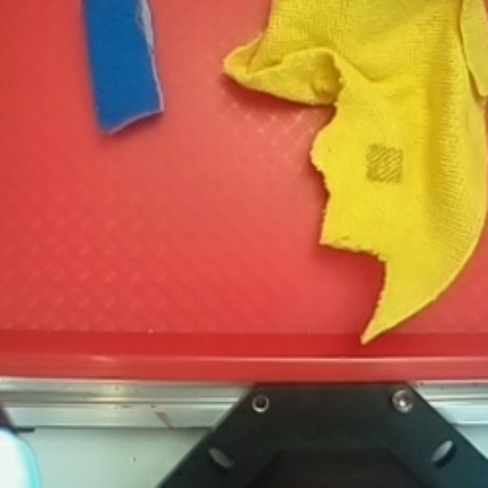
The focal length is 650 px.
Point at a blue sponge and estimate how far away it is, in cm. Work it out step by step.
Pixel: (122, 51)
Edges: (87, 53), (151, 44)
Size in the image = √((151 - 87)² + (53 - 44)²) = 65 px
True size ≈ 2.9 cm
Depth = focal length · true size / size in the image = 650 · 2.9 / 65 = 29.0 cm
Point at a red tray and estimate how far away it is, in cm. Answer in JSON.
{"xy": [271, 310], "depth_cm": 28.4}
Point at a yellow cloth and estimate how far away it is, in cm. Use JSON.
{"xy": [398, 112], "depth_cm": 28.2}
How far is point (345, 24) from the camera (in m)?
0.27
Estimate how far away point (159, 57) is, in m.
0.30
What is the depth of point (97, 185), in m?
0.29
